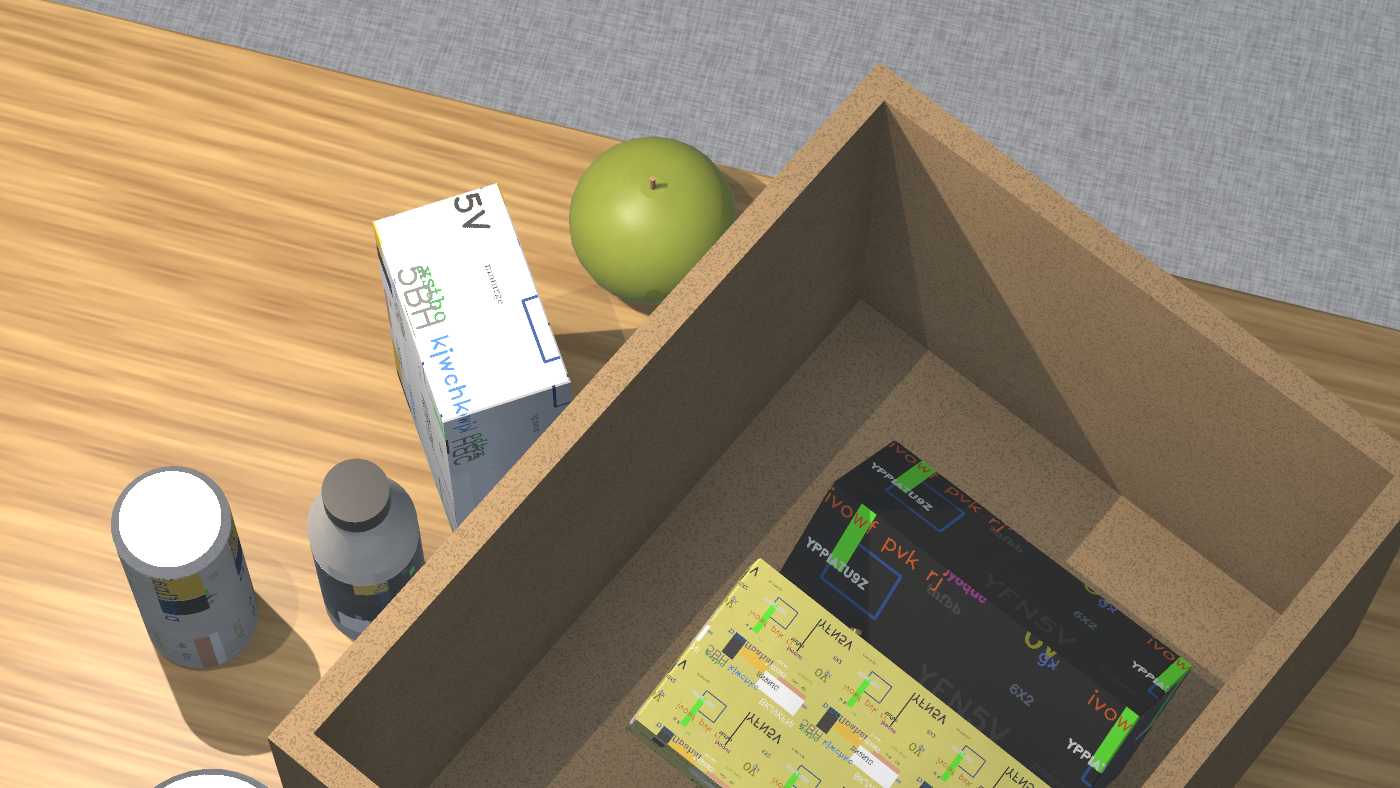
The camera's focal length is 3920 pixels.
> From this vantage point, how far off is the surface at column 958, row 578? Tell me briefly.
1.75 m or so.
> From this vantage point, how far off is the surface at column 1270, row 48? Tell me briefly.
2.76 m or so.
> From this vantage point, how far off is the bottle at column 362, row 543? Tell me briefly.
1.74 m or so.
